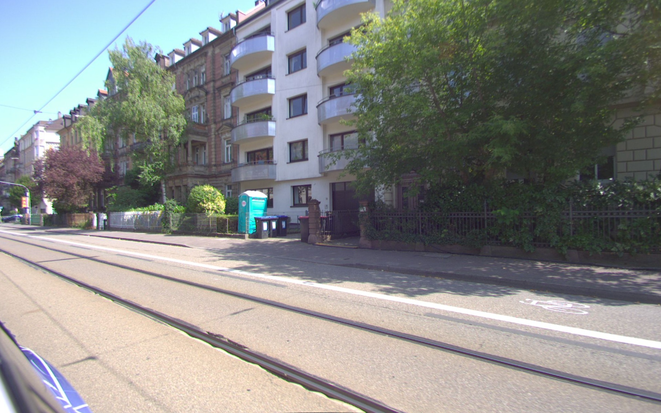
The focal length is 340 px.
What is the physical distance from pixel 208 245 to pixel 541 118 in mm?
13322

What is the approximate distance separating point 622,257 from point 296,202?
1802 centimetres

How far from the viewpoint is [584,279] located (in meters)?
6.43

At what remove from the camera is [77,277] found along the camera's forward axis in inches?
314

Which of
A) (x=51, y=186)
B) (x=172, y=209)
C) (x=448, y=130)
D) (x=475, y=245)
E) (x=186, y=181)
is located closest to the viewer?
(x=475, y=245)

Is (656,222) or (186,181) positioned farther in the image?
(186,181)

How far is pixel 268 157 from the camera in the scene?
24.9 metres

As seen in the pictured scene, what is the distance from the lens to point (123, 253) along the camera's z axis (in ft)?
41.9

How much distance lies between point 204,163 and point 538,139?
2665 cm

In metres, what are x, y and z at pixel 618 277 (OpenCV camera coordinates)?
(5.63, 1.35, 6.60)

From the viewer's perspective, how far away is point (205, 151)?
30242 millimetres

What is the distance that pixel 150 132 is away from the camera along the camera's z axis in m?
25.7

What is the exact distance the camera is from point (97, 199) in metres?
42.4

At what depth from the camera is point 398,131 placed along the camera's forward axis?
11361 mm

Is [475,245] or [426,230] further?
[426,230]

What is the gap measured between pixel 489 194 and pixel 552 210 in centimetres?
159

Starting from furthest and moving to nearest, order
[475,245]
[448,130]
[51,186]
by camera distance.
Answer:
1. [51,186]
2. [448,130]
3. [475,245]

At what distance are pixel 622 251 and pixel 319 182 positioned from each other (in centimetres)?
1547

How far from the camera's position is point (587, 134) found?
819 cm

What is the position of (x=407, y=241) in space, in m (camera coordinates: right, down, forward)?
(2.65, 1.13, 11.16)

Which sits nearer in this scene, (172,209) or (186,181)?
(172,209)

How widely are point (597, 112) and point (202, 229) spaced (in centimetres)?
1823

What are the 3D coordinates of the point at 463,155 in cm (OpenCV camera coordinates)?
(421, -149, 1045)
